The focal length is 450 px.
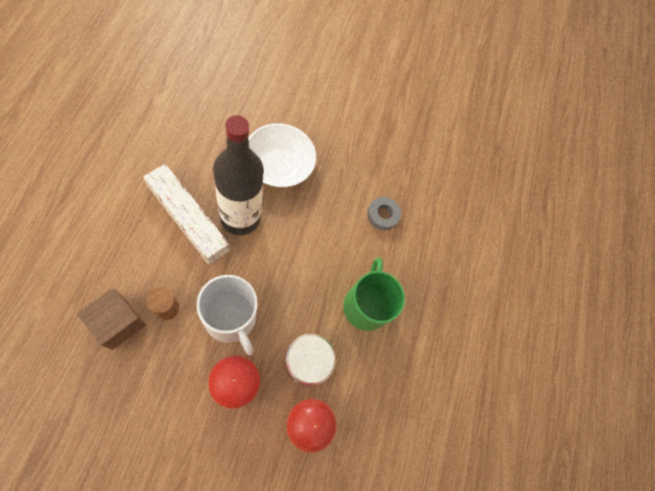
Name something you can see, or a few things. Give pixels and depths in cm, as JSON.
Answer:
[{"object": "mug", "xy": [374, 299], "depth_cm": 83.7}, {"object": "box", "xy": [187, 214], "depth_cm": 79.2}, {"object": "cylinder", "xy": [163, 303], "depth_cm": 71.0}]

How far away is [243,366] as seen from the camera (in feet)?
2.285

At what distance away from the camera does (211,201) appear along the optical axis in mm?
851

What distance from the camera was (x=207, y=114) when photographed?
0.912 metres

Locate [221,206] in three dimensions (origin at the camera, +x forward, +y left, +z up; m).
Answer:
(0.743, 0.176, 0.066)

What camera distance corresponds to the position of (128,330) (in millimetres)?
716

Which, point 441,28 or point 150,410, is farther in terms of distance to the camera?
point 441,28

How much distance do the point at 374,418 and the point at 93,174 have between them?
674 mm

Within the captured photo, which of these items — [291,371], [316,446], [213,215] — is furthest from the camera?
[213,215]

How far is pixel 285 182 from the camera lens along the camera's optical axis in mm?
877

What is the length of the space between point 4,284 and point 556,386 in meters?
0.995

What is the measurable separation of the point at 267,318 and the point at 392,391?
0.256m

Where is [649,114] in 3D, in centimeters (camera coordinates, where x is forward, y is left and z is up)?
(112.7, -81.2, 33.2)

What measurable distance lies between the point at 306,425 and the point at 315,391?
0.300 feet

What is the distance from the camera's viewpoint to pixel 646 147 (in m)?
1.087

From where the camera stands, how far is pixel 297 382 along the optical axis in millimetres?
752

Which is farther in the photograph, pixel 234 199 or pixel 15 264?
pixel 15 264

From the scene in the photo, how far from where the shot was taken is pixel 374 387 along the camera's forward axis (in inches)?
31.00
